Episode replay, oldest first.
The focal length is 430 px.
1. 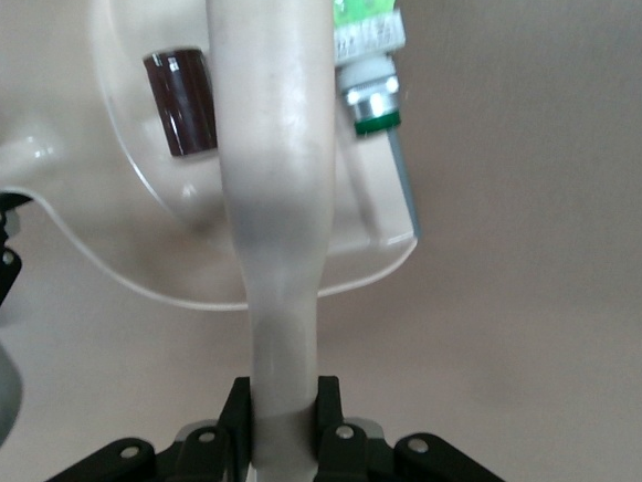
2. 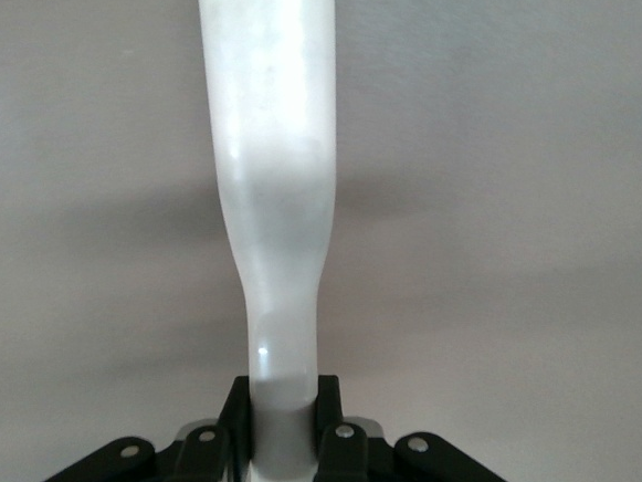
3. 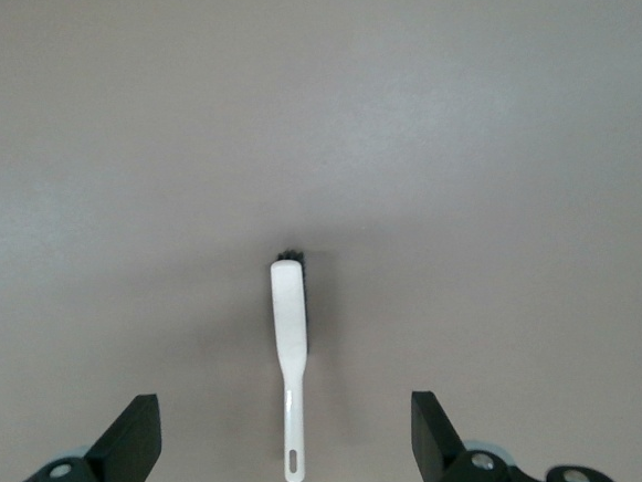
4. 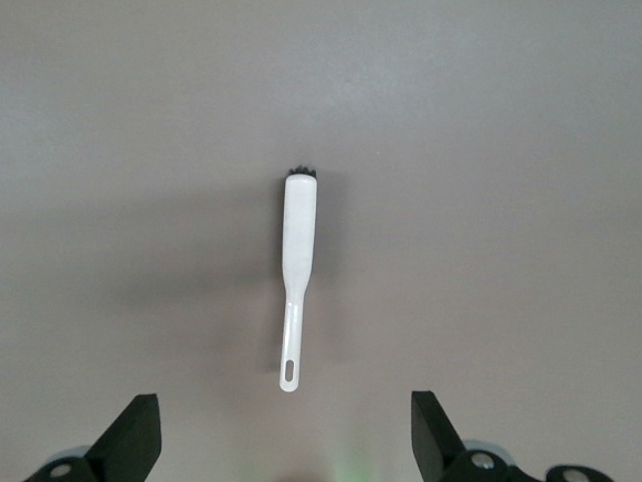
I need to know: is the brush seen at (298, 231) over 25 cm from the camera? Yes.
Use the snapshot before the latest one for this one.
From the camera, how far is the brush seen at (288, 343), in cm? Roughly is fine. 53
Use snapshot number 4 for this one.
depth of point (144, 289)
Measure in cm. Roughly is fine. 59
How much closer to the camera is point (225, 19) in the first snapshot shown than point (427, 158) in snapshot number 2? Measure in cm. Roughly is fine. 8
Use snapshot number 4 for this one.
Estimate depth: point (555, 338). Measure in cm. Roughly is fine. 64
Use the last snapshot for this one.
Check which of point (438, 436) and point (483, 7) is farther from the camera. point (483, 7)
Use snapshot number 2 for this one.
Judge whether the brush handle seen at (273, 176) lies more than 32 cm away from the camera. No.
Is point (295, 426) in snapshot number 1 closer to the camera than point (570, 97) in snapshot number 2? Yes.
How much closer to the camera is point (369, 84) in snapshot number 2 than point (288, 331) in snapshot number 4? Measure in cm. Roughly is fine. 35
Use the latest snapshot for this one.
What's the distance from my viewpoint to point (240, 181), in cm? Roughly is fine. 56
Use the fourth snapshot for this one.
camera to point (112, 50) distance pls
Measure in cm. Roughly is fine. 51
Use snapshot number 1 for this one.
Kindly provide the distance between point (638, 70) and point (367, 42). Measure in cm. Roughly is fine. 12
